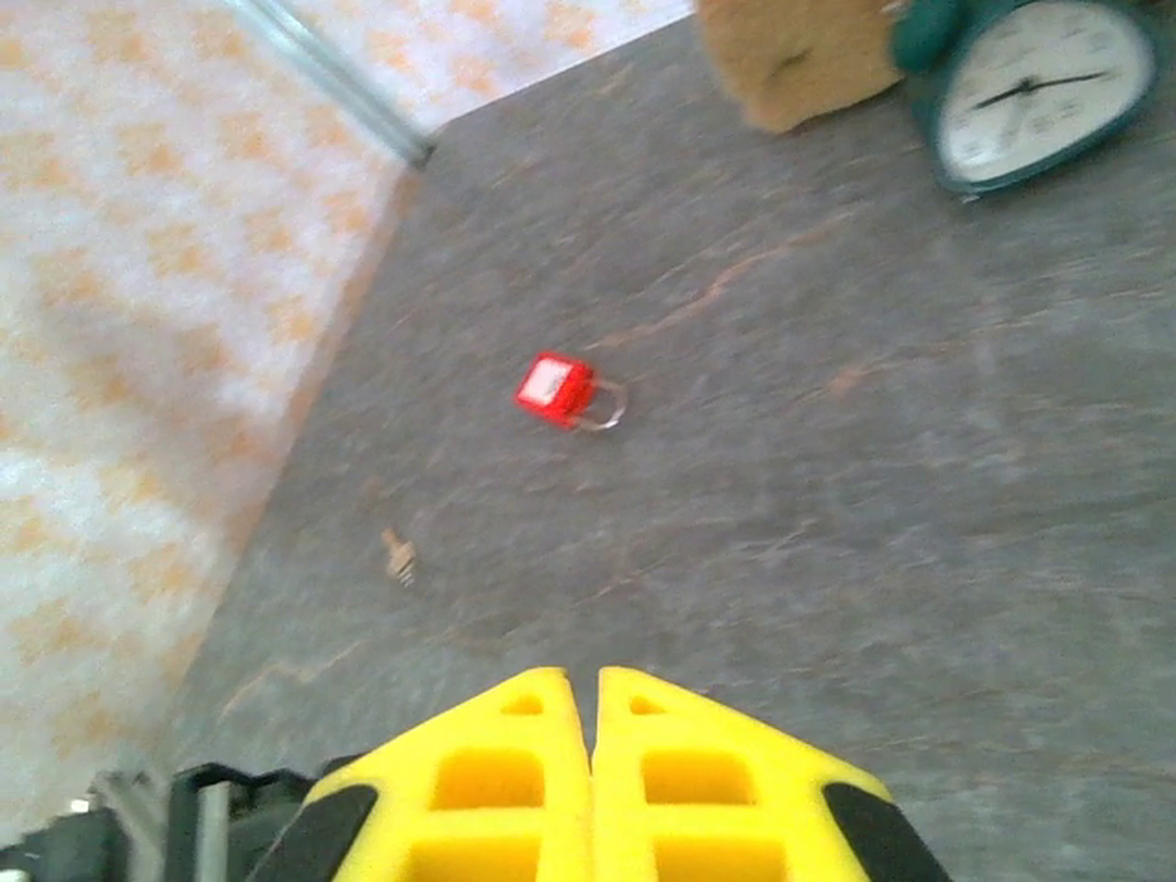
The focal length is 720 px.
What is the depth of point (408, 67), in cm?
75.4
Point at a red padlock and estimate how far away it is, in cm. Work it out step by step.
Location: (561, 384)
Endpoints: (558, 424), (589, 364)
Size in pixels = √((589 − 558)² + (424 − 364)²) = 68 px
True size ≈ 4.2 cm
Distance = focal length × true size / size in pixels = 720 × 4.2 / 68 = 44.5 cm
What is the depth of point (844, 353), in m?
0.35
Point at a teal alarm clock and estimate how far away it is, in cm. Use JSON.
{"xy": [1018, 83], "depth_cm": 29.7}
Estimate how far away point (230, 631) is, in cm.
61.4
